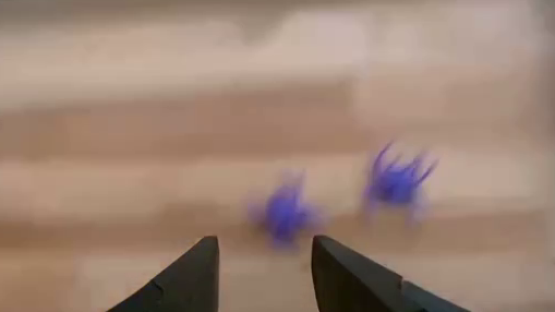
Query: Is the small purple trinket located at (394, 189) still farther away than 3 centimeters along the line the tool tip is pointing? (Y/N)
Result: Y
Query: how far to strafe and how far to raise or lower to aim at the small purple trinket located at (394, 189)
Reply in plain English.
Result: Move the gripper 5.7 centimeters right and 0.2 centimeters up.
